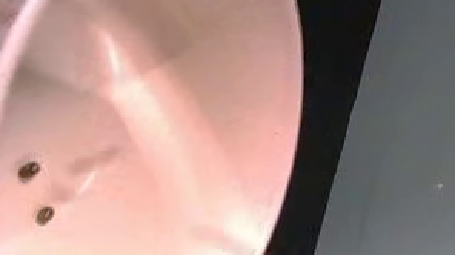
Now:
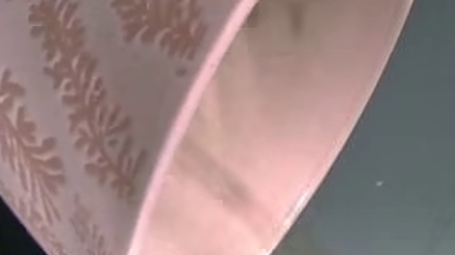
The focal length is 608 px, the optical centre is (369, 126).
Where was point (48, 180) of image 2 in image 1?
out of view
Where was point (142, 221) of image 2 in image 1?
out of view
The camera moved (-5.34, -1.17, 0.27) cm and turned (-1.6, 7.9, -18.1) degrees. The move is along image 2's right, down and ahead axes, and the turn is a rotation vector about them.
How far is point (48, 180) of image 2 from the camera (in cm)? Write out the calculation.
Same point in image 1: out of view, so can't triangulate
Depth ≈ 10.4 cm
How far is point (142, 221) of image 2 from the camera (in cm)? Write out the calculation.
Same point in image 1: out of view, so can't triangulate
Depth ≈ 9.4 cm
